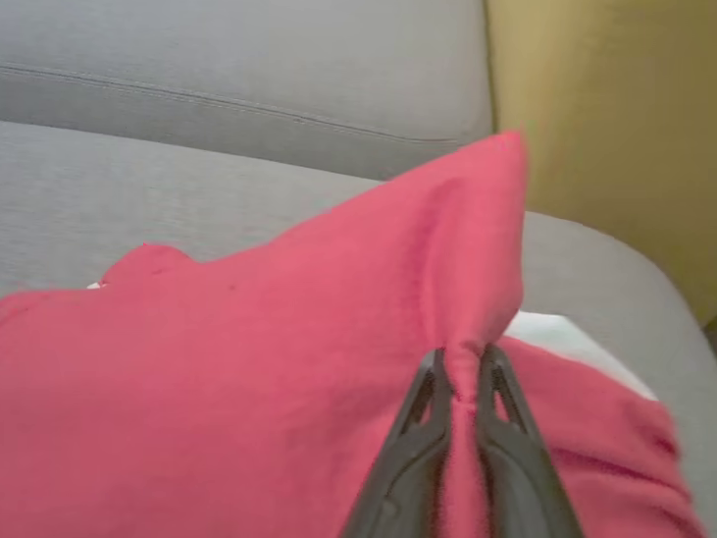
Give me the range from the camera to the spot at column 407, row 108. 50.6cm
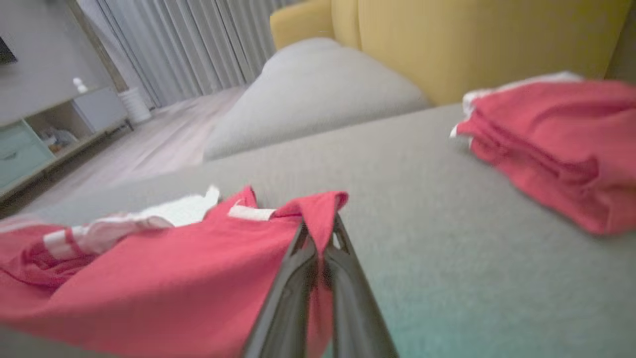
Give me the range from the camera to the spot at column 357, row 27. 132.7cm
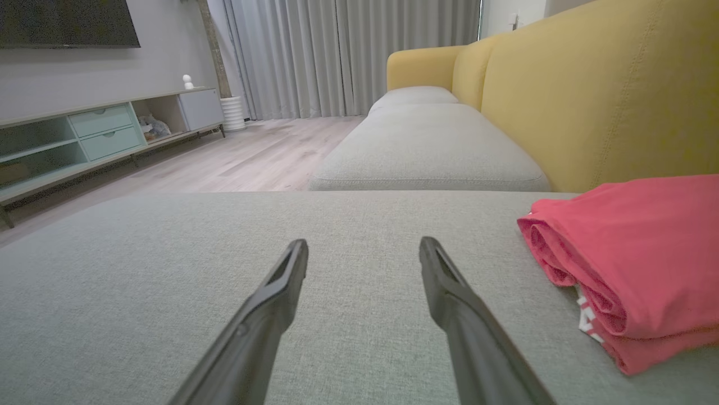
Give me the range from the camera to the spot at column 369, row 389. 17.1cm
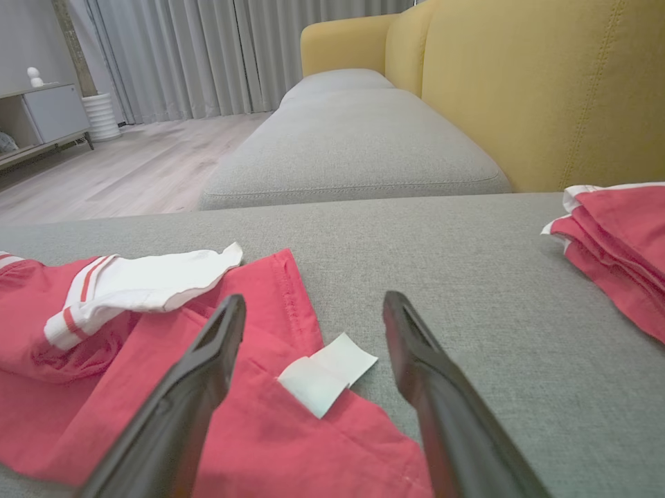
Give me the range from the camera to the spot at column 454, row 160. 60.0cm
